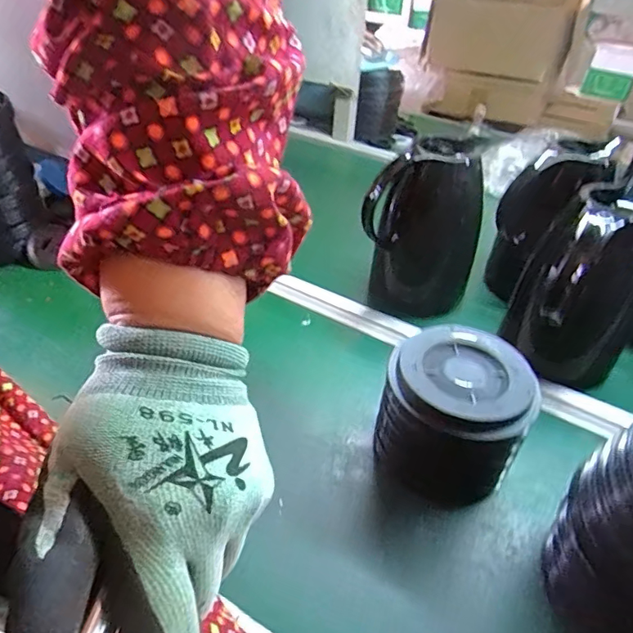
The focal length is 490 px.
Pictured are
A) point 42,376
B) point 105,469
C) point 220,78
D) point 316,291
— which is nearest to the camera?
point 105,469

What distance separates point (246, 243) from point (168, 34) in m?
0.085

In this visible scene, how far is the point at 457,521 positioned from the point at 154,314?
324 mm

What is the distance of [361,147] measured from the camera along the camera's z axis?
43.23 inches

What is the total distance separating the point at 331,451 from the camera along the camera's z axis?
1.501 feet

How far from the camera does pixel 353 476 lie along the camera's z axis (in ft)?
1.430

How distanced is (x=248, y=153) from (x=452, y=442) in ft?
1.028

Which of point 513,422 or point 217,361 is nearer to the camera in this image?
point 217,361

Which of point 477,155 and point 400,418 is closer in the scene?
point 400,418

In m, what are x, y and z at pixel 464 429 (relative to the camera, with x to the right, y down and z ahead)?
(0.110, 0.084, 0.360)

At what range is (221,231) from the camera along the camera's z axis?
0.210m

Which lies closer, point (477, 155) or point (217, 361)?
point (217, 361)

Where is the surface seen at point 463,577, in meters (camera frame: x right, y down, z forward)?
(0.113, 0.202, 0.376)

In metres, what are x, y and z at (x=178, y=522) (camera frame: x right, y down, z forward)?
(-0.047, 0.070, 0.166)

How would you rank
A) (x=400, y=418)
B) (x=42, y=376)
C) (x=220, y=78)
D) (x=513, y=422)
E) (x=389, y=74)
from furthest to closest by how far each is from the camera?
1. (x=389, y=74)
2. (x=42, y=376)
3. (x=400, y=418)
4. (x=513, y=422)
5. (x=220, y=78)

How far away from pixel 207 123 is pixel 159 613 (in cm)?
17.8

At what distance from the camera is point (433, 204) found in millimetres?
656

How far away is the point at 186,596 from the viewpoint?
167 mm

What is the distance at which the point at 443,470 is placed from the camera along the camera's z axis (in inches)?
16.83

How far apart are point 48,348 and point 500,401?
18.70 inches

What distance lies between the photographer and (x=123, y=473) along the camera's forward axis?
0.167 m

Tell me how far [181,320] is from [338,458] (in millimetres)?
288

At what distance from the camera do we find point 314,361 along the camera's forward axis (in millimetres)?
566
